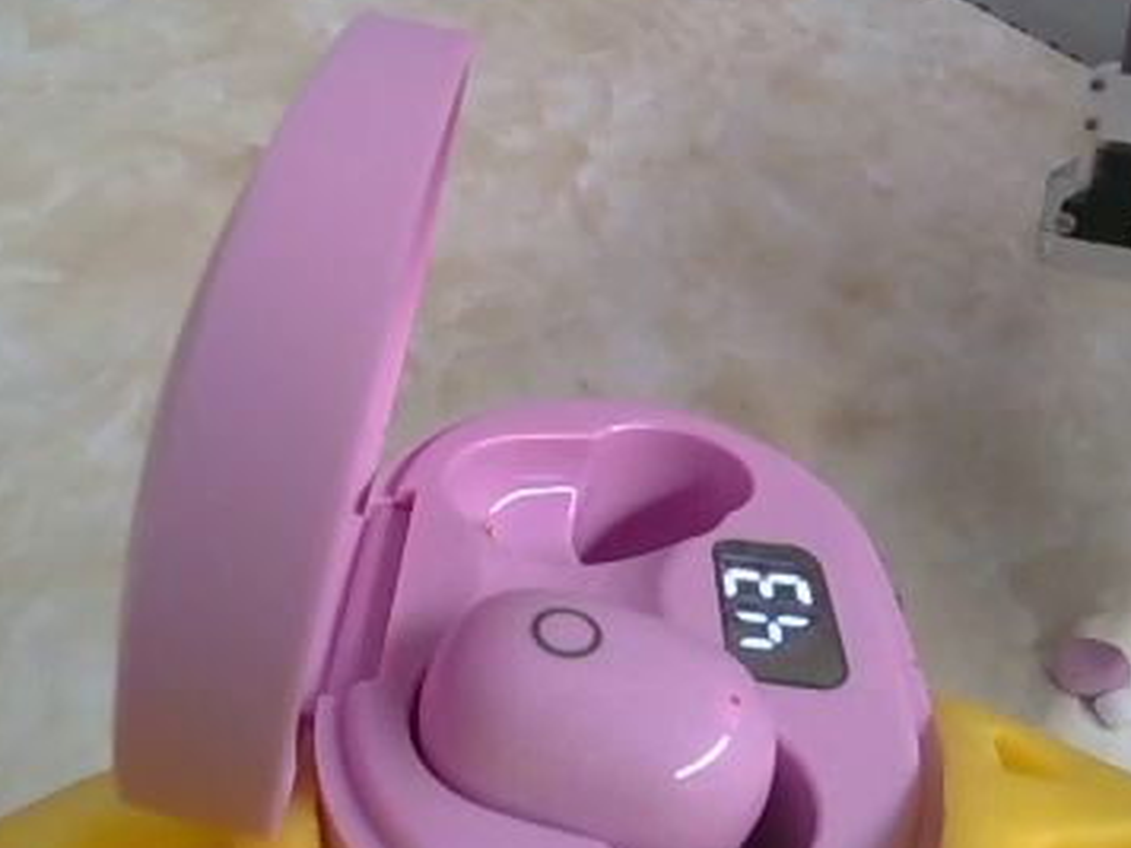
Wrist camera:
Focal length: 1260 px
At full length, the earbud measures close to 20 mm.
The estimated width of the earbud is 13 mm.
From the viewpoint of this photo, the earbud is 69 mm away.
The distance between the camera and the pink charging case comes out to 60 mm.
